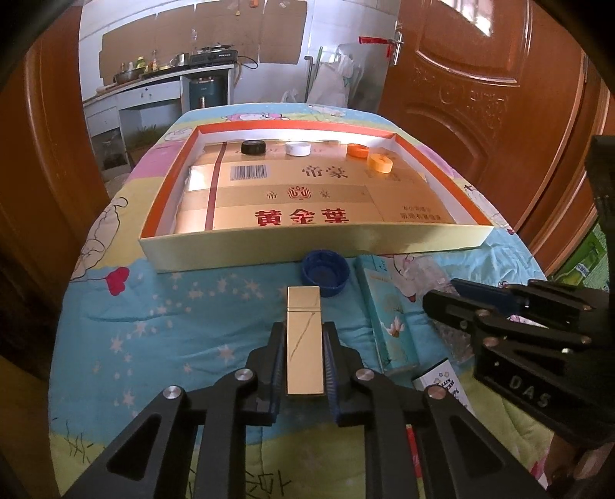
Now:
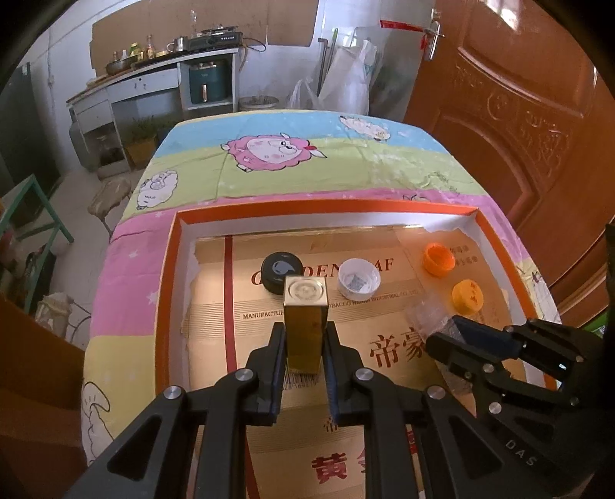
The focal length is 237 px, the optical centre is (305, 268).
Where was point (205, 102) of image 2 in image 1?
hidden
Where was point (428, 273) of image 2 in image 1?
[349, 156]
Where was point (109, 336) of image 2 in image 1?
[140, 180]
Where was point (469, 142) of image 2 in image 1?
[427, 127]
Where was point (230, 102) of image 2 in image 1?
hidden
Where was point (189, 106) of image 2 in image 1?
hidden
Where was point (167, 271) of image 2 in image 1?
[190, 141]
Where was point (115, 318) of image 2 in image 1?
[147, 173]
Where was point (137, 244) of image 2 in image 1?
[165, 150]
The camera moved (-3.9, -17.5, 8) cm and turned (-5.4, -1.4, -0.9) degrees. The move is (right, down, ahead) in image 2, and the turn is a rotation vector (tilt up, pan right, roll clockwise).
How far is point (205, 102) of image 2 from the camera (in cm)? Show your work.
Same point in image 1: hidden, so can't triangulate
Depth by eye: about 111.7 cm
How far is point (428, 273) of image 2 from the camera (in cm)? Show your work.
Same point in image 1: (349, 156)
Lens distortion: too large to triangulate
Depth by eye: about 18.3 cm
